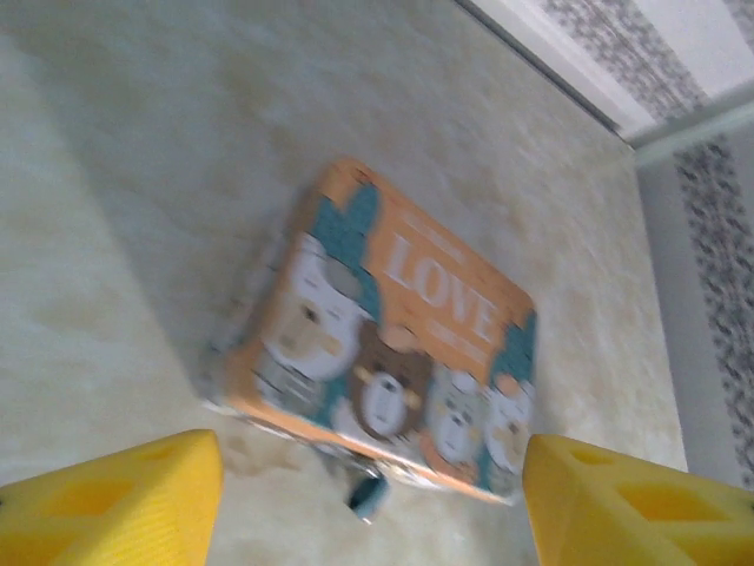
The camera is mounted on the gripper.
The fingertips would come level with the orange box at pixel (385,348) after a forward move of 11 centimeters.
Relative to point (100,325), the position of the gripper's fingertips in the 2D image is lower.
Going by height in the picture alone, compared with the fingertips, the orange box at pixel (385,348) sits higher.
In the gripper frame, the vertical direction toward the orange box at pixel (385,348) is down.
